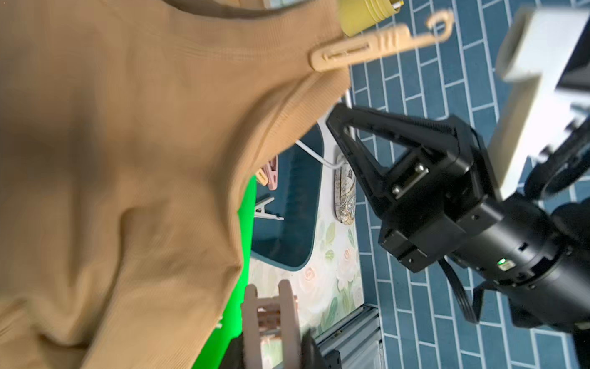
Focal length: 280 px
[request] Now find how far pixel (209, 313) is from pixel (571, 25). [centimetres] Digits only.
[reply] 22.8
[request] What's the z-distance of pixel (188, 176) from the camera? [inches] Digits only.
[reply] 6.9
